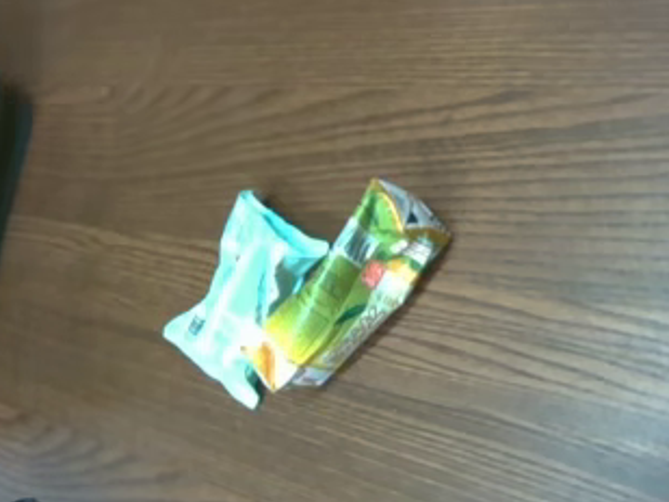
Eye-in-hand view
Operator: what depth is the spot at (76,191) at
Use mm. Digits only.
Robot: 619
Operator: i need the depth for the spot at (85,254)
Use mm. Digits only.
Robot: 596
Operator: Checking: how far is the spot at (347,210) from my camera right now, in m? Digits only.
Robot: 0.467
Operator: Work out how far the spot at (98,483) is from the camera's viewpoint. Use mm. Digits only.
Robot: 535
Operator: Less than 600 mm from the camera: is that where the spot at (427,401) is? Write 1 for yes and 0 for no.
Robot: 1
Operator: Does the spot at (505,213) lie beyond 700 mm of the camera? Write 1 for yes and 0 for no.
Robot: 0
